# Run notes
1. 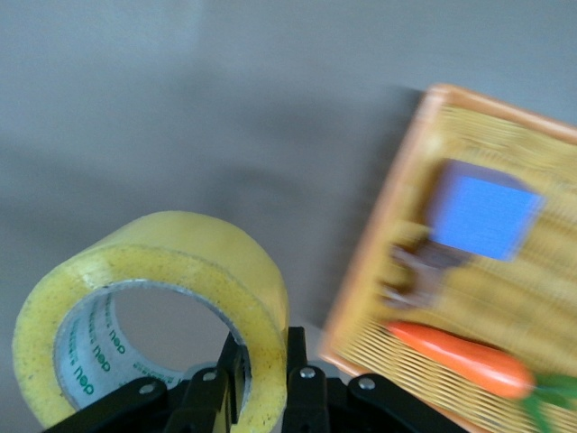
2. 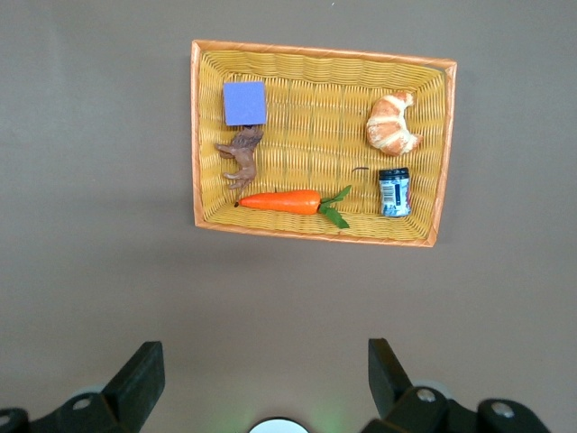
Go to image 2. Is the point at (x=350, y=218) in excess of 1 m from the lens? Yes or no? no
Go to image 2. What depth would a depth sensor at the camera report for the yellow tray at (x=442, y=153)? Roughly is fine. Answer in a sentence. As far as I can tell, the yellow tray at (x=442, y=153) is 0.54 m from the camera.
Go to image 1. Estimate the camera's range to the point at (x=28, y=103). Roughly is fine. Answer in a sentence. The picture puts the point at (x=28, y=103) at a depth of 0.44 m.
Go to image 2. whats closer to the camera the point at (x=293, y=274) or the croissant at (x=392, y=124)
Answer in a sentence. Of the two, the point at (x=293, y=274) and the croissant at (x=392, y=124), the one nearest the camera is the croissant at (x=392, y=124).
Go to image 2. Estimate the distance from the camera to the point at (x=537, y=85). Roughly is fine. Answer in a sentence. The picture puts the point at (x=537, y=85) at a depth of 0.57 m.
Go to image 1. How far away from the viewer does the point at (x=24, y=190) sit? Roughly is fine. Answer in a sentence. The estimated depth of the point at (x=24, y=190) from the camera is 0.48 m.
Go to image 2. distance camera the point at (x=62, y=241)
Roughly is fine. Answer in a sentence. The camera sees the point at (x=62, y=241) at a depth of 0.63 m.
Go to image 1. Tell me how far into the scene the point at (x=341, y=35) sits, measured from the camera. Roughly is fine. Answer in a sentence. Looking through the camera, the point at (x=341, y=35) is about 0.33 m away.
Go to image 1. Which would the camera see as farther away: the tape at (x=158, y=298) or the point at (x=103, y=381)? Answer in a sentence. Of the pair the tape at (x=158, y=298) and the point at (x=103, y=381), the one farther out is the tape at (x=158, y=298).
